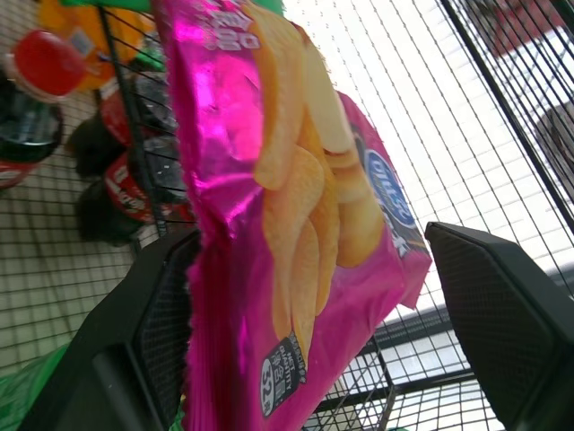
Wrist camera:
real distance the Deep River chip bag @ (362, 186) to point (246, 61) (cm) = not in view
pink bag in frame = yes
